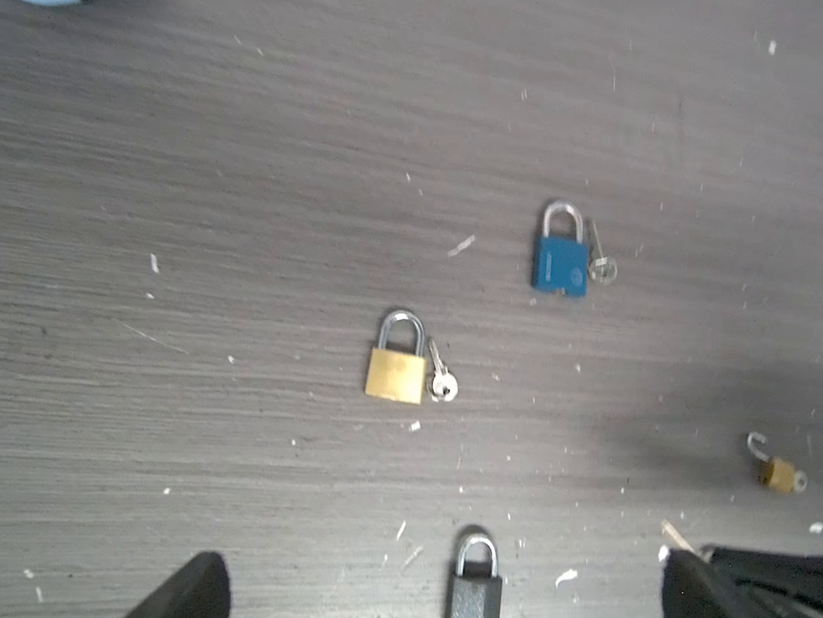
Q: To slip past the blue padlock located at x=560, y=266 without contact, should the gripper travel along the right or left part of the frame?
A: left
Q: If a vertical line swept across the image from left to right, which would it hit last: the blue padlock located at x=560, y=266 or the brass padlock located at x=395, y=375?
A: the blue padlock
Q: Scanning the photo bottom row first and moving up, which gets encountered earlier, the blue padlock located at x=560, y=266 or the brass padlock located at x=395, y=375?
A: the brass padlock
